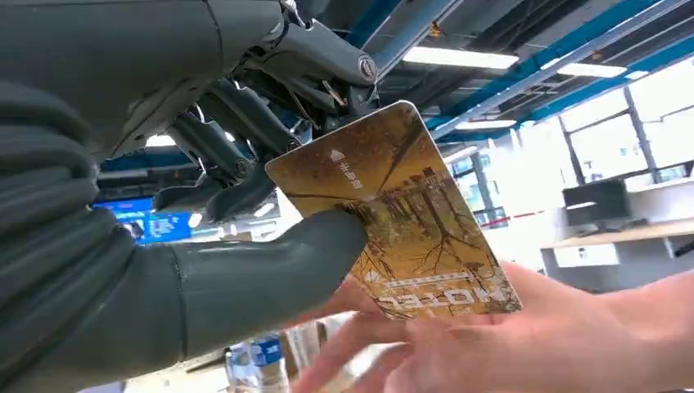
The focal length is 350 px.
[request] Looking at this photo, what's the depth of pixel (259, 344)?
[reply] I'd estimate 0.744 metres.
